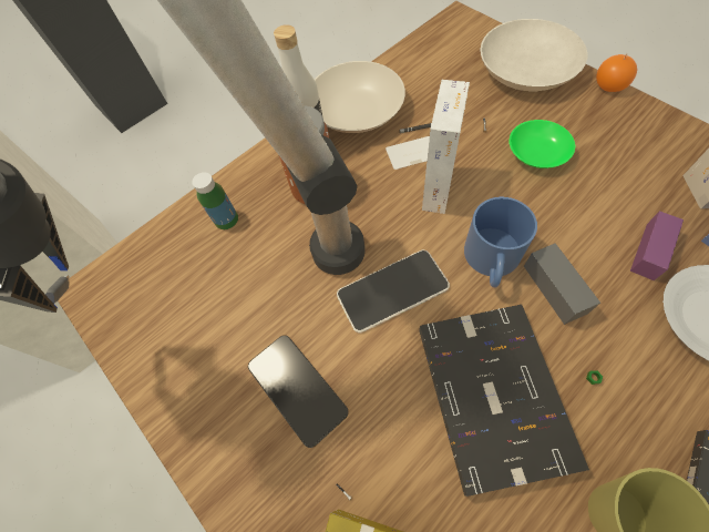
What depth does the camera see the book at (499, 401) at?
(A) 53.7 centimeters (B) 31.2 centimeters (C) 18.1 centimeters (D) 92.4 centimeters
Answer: A
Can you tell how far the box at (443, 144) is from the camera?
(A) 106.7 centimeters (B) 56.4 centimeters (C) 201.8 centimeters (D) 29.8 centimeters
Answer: B
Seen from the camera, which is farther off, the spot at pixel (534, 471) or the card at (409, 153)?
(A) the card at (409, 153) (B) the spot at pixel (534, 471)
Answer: A
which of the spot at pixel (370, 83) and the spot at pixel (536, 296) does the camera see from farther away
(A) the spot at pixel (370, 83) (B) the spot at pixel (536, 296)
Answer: A
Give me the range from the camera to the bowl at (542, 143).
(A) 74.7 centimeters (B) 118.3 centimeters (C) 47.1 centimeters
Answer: A
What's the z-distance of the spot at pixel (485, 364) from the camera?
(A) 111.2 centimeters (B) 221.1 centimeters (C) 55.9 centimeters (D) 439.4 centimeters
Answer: C
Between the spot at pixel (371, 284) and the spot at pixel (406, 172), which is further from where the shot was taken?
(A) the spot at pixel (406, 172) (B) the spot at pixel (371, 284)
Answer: A
